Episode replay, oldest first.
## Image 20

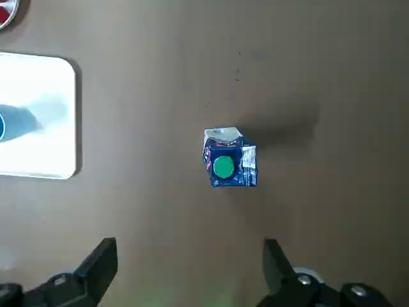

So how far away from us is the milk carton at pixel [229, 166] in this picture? Estimated at 38.1 cm.
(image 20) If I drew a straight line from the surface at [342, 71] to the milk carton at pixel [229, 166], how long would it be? Somewhere around 37.1 cm.
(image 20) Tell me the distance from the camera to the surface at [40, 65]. Roughly 51.8 cm from the viewpoint.
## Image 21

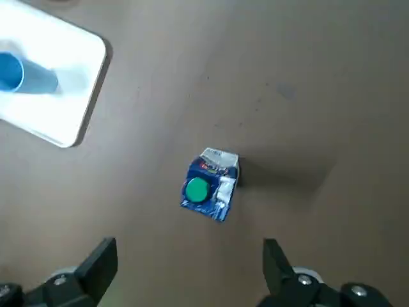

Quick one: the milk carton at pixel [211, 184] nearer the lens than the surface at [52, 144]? Yes.
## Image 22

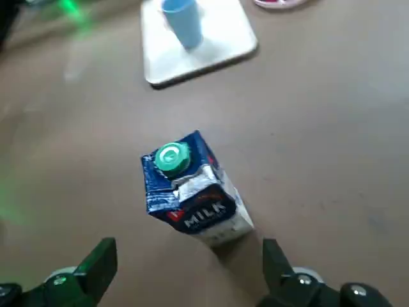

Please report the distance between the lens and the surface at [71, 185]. That's 50.4 cm.
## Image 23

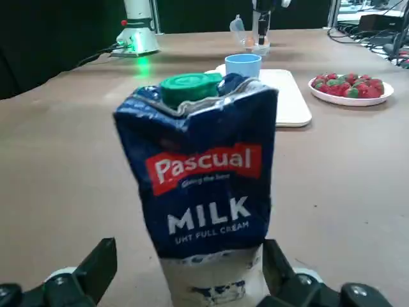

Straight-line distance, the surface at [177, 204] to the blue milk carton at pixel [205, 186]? Best guess: 1.6 cm.
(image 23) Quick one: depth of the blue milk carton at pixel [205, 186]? Roughly 11.5 cm from the viewpoint.
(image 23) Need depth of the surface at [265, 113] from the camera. 9.9 cm, roughly.
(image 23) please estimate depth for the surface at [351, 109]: Roughly 54.2 cm.
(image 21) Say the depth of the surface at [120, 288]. Its depth is about 60.7 cm.
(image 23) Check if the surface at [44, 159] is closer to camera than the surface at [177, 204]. No.
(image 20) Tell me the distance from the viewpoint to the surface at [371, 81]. Estimated at 55.0 cm.
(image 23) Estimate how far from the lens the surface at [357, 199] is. Its depth is about 31.5 cm.
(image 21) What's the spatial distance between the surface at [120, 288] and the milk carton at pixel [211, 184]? I'd say 44.2 cm.
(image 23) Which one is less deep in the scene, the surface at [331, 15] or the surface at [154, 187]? The surface at [154, 187] is closer to the camera.
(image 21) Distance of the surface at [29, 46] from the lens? That's 56.7 cm.
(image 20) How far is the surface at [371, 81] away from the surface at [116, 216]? Around 66.9 cm.
